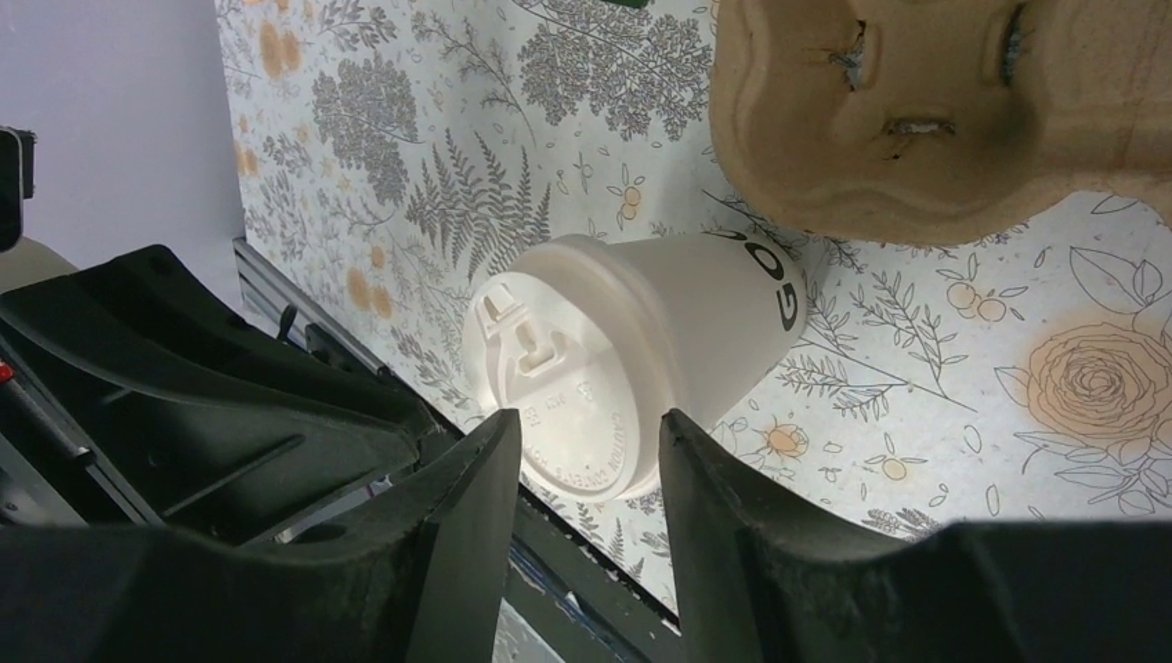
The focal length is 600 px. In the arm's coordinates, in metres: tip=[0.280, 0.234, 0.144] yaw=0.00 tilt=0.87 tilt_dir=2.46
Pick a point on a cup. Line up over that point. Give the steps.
Cup: pixel (621, 332)
Where the gripper would land: (692, 358)
Offset right in the image ≈ -0.006 m
Offset up in the image ≈ 0.014 m
Image right, in the arm's axes = (cos(yaw), sin(yaw)) = (cos(0.00), sin(0.00)) = (1.000, 0.000)
Image up, in the arm's axes = (-sin(yaw), cos(yaw)) = (0.000, 1.000)
Move = offset right × image right + offset up × image up = -0.006 × (1.000, 0.000) + 0.014 × (0.000, 1.000) = (-0.006, 0.014) m
Goal = tip + move = (0.280, 0.234) + (-0.006, 0.014) = (0.274, 0.248) m
Length of the move = √((-0.006)² + 0.014²) = 0.015 m
Lined up to begin with (within 0.02 m)? 0.015 < 0.02, so yes
